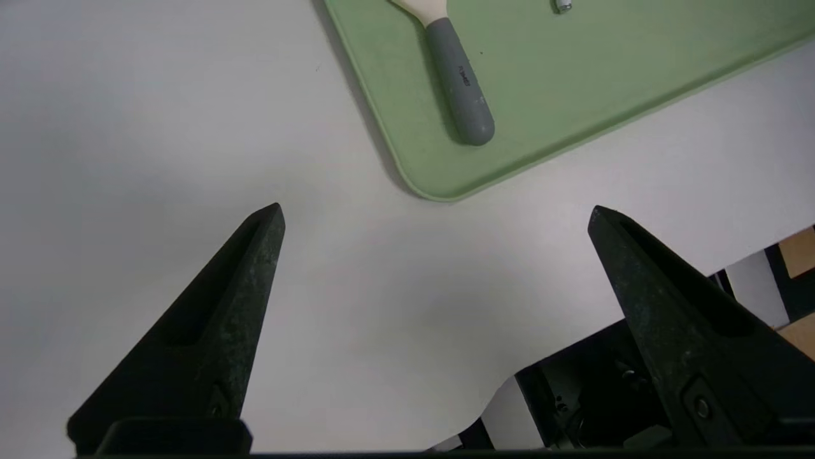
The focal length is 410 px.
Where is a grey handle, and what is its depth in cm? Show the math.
Position in the image: (456, 75)
Endpoints: (443, 88), (475, 76)
Size in pixels = √((475 − 443)² + (88 − 76)²) = 34 px
Actual size ≈ 2.2 cm
Depth = focal length × actual size ÷ size in pixels = 410 × 2.2 ÷ 34 = 26.5 cm
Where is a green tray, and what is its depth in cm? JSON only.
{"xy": [581, 69], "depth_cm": 29.5}
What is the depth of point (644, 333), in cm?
9.7
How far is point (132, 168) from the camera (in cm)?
26.6
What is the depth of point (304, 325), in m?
0.290
